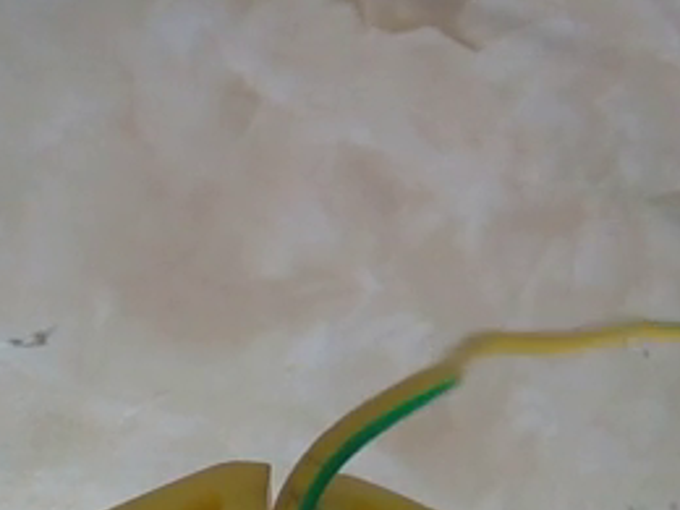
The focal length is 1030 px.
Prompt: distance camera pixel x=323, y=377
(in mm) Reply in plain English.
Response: The distance between the lens and pixel x=323, y=377 is 265 millimetres.

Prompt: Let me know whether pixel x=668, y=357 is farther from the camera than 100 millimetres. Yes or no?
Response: yes

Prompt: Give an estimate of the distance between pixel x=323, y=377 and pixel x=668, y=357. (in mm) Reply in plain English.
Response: distance from pixel x=323, y=377 to pixel x=668, y=357 is roughly 120 millimetres

